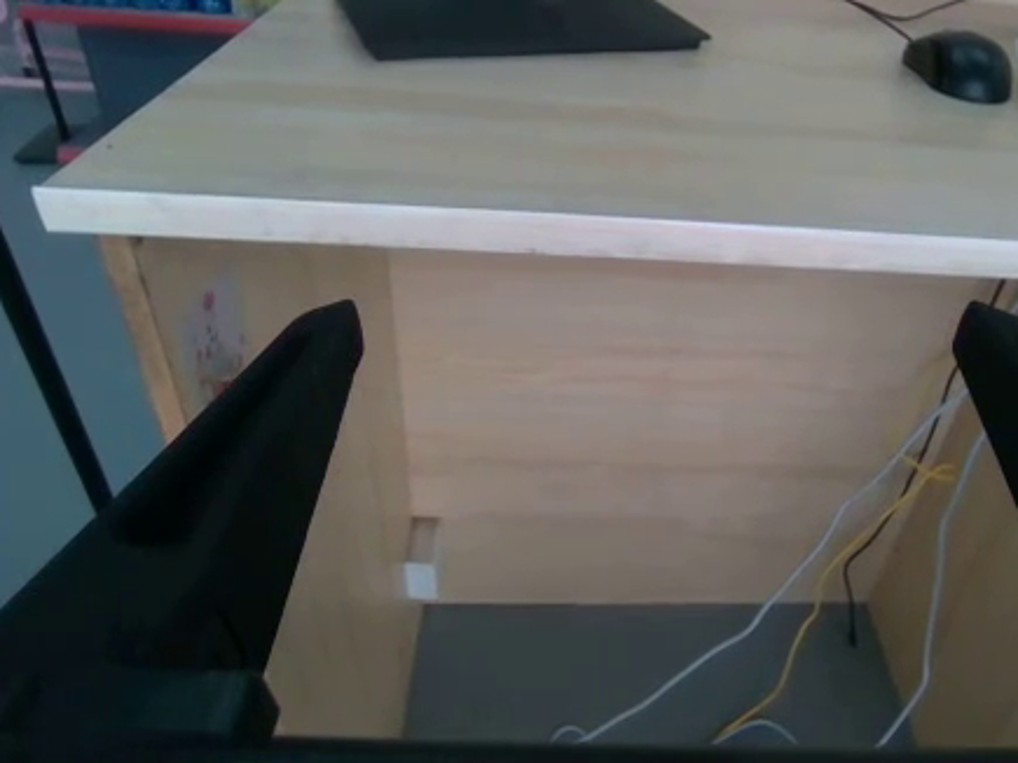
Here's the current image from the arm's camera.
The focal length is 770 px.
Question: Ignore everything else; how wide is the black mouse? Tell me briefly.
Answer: About 64 millimeters.

